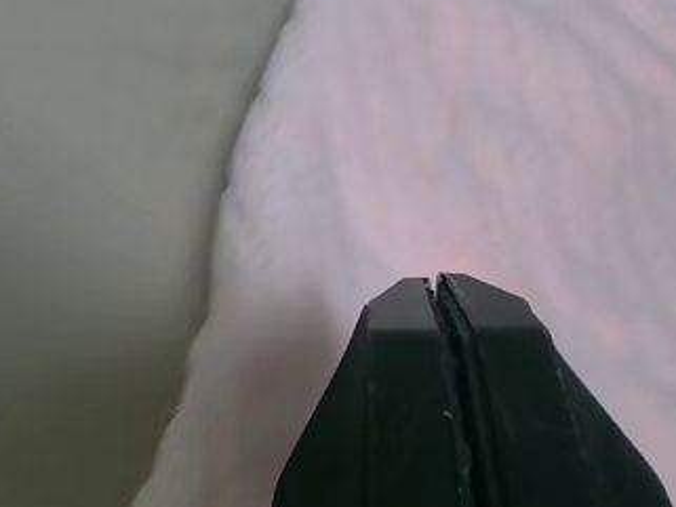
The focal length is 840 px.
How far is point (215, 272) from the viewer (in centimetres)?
16.4

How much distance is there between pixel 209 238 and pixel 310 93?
4.4 cm

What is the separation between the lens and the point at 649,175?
232mm

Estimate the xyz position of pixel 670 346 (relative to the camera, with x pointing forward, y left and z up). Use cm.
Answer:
(19.7, -8.0, -2.2)

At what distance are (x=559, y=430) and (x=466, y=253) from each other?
11.7 cm

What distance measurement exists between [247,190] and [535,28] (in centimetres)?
12.0

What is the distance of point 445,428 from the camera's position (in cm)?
6.8

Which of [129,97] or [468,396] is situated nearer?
[468,396]

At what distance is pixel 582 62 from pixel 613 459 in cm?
19.9

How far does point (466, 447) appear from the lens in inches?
2.66

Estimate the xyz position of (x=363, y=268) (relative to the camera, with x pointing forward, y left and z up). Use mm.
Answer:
(167, -5, -3)

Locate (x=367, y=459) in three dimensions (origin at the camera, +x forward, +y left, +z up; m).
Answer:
(0.065, -0.002, -0.016)

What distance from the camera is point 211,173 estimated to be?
0.605 feet

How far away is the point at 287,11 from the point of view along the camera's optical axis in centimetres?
22.9

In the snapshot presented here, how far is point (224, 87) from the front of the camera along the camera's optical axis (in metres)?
0.203

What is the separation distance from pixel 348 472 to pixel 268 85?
0.141 m

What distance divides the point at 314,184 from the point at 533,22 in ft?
0.360

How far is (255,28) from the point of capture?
0.220 meters

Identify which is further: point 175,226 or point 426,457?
point 175,226

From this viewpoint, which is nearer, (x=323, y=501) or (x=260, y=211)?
(x=323, y=501)

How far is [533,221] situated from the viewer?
0.198 metres
